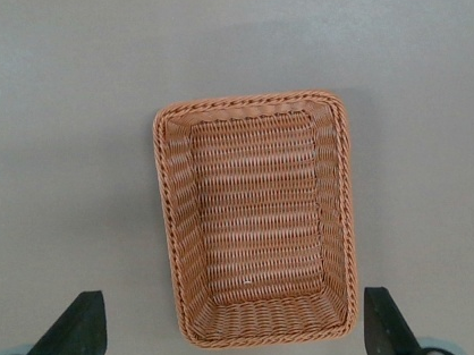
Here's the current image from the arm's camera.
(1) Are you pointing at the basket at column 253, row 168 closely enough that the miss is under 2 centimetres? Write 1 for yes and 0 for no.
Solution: 0
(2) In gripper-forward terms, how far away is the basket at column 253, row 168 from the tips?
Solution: Still 44.2 centimetres.
